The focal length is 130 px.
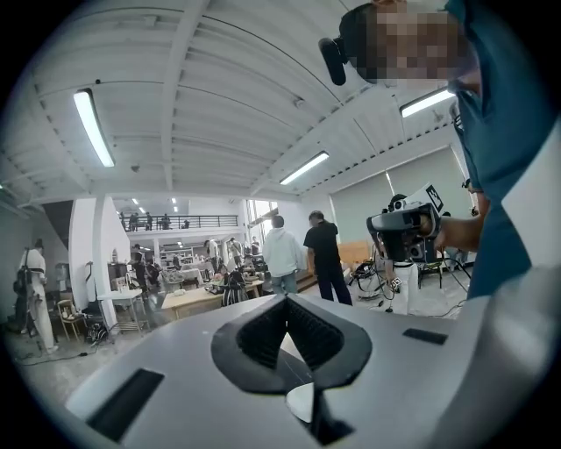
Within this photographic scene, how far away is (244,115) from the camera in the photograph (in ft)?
4.435

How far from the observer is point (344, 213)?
11.937 feet

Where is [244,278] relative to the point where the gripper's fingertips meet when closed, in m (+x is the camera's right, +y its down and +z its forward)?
(-0.624, 0.847, 1.987)

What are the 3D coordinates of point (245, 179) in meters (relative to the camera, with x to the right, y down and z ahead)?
(-0.844, -1.073, 2.977)

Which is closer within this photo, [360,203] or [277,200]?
[360,203]

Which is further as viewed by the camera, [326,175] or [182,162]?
[326,175]

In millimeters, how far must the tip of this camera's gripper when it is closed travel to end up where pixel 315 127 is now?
2258

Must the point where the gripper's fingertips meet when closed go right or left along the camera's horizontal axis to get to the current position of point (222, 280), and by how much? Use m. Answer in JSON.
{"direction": "left", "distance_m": 0.904}

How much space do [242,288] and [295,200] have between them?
11.573ft

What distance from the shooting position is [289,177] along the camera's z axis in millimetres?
2518

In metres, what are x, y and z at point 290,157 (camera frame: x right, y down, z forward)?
(0.159, -1.225, 2.254)

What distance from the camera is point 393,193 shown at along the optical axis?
260.3 centimetres

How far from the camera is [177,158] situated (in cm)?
172.5

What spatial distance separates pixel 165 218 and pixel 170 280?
287.6cm

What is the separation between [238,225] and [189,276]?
9.378 ft

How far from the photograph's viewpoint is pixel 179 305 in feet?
3.760

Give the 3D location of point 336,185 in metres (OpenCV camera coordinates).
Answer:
(1.568, -1.138, 3.595)

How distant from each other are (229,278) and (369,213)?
3.500 metres

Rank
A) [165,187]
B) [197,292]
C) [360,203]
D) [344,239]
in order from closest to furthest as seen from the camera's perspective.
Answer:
[197,292]
[165,187]
[360,203]
[344,239]

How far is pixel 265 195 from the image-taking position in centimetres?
375.5

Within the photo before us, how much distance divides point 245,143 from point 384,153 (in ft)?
10.151

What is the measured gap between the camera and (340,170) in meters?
3.272

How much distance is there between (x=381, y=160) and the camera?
256.4cm

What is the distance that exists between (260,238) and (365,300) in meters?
4.222

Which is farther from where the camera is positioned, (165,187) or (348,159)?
(348,159)

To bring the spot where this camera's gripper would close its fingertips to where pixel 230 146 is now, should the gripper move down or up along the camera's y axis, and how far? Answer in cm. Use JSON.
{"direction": "up", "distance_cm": 129.3}

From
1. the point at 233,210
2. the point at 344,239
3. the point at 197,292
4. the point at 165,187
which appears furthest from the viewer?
the point at 233,210
